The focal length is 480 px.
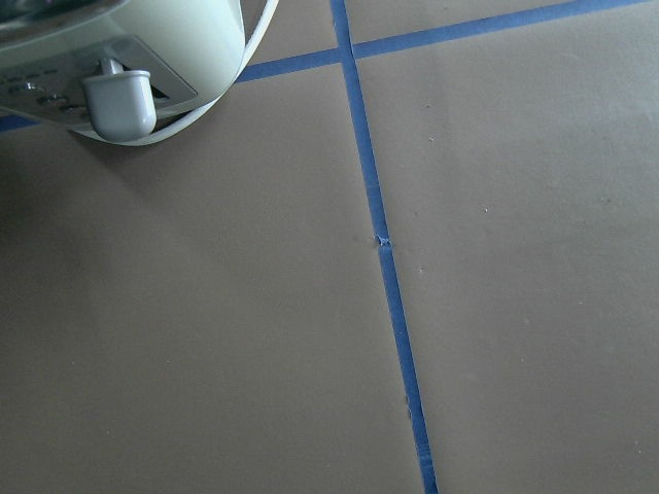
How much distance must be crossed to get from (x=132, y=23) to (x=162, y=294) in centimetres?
20.8

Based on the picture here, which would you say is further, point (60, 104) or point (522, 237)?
point (522, 237)

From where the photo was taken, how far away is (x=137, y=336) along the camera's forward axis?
34.4 centimetres

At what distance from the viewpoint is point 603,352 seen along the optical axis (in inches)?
13.90

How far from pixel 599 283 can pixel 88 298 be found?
1.211ft

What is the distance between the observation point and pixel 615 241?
1.135 ft

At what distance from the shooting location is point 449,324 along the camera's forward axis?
0.349 metres

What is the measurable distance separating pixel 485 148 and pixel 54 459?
38.6 cm

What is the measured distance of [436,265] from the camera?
0.345 meters

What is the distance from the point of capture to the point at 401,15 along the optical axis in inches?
12.93

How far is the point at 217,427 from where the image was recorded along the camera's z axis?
35.1 centimetres

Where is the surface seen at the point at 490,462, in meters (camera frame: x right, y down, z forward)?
(0.120, 0.160, 0.358)

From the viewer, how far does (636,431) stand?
1.177 ft

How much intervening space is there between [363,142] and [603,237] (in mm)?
186

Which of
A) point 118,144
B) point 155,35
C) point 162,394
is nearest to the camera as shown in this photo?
point 155,35

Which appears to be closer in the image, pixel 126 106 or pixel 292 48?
pixel 126 106

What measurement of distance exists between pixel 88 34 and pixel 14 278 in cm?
23.8

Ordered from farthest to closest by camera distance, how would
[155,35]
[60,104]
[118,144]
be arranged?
[118,144] > [60,104] > [155,35]

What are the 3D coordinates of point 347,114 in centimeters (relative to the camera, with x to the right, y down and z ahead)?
(1.2, -9.4, 33.4)

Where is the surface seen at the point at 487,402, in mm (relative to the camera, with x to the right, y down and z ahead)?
(117, 113, 354)

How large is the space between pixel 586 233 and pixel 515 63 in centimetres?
13.1

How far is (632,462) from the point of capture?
0.361 meters

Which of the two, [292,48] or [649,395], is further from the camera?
[649,395]
